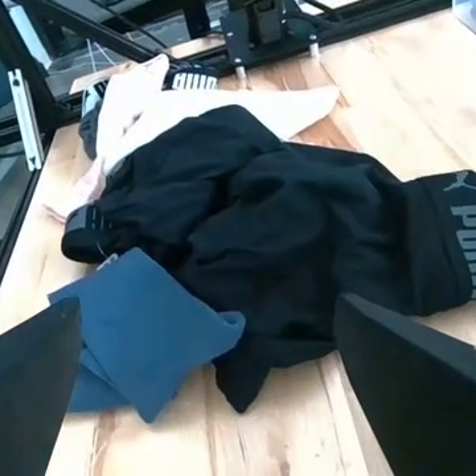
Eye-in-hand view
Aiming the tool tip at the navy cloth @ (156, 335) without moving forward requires 0.026 meters to the left and 0.110 meters down.
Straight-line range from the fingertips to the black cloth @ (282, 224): 0.203 meters.
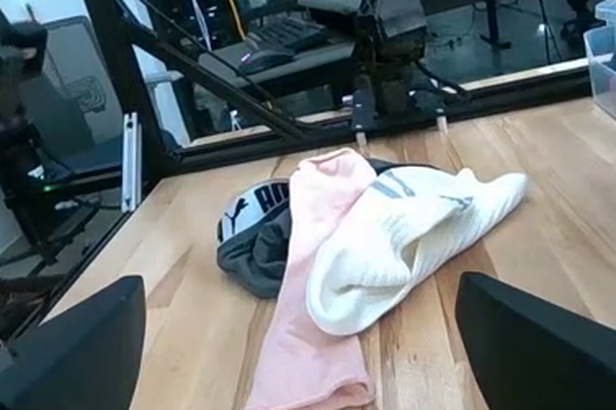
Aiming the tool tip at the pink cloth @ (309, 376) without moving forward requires 0.022 meters to the right and 0.162 meters down.
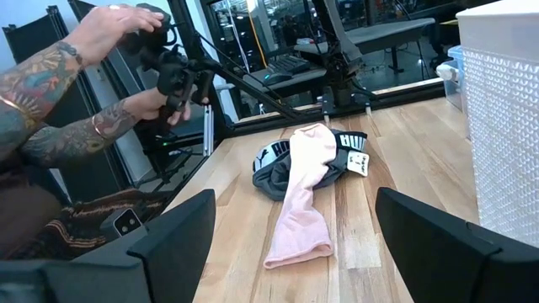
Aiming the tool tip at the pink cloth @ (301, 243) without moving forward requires 0.024 meters to the right and 0.161 meters down.
